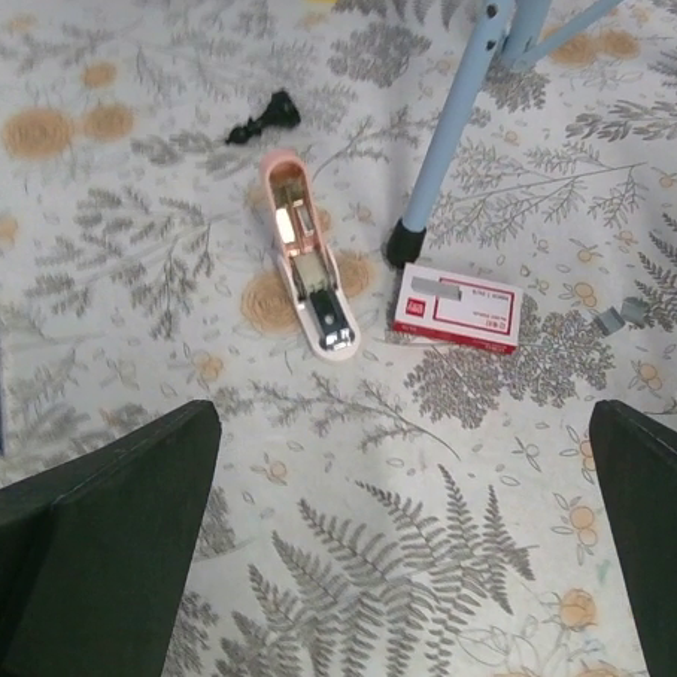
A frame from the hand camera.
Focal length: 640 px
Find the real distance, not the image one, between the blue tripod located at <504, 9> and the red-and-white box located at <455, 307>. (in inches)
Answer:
approx. 5.8in
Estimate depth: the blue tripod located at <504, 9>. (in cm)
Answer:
approx. 27.9cm
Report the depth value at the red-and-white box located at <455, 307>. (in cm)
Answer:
approx. 35.0cm
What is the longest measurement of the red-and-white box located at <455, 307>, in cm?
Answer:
approx. 6.8cm
